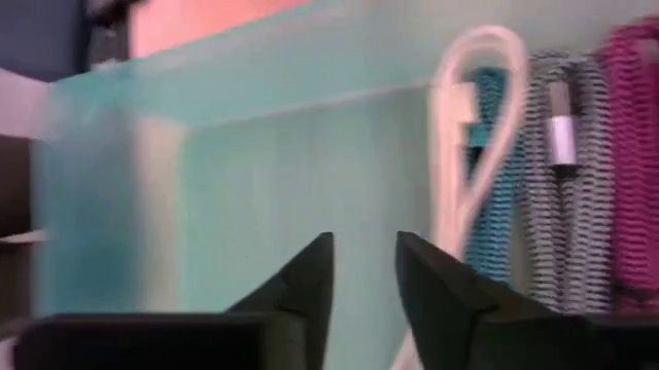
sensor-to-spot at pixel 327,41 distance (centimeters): 19.1
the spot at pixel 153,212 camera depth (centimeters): 23.8
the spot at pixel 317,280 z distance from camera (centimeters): 7.1
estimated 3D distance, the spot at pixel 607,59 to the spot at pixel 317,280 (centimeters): 13.7
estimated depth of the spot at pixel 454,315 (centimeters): 6.6
